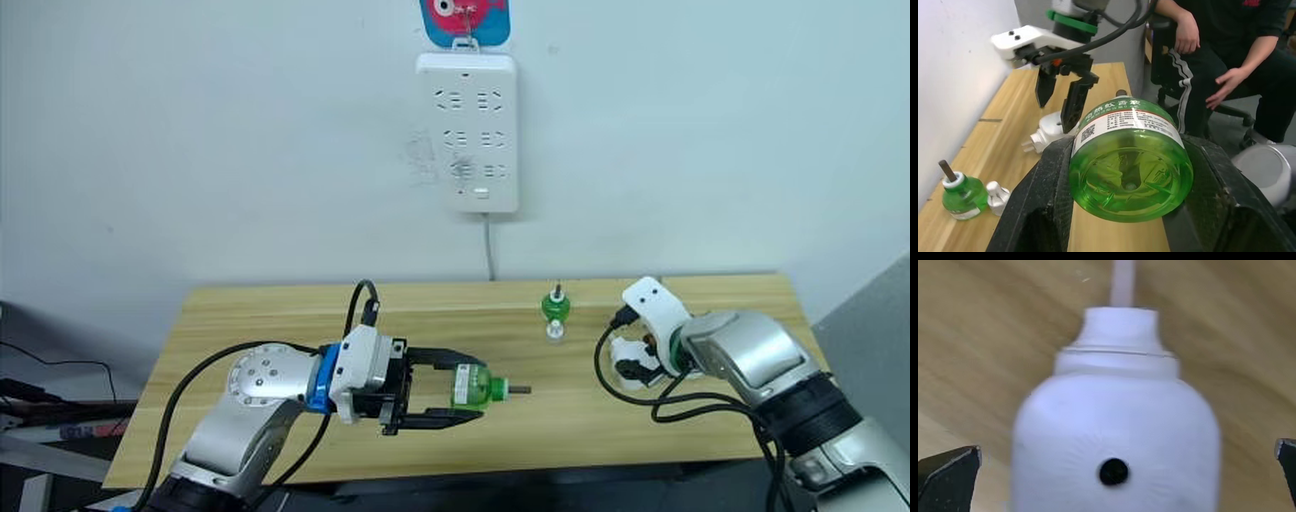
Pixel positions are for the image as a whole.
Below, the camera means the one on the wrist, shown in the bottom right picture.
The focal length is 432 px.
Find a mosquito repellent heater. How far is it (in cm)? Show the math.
Position in the image: (1115, 475)
Opposite edges: (1019, 411), (1215, 421)
Span in the image = sqrt((1215 - 1019)^2 + (421 - 411)^2) = 196 px
Real span ≈ 5.0 cm
Depth = focal length * real span / span in the image = 432 * 5.0 / 196 = 11.0 cm
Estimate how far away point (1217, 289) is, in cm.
14.7
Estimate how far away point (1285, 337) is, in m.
0.15
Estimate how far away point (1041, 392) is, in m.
0.11
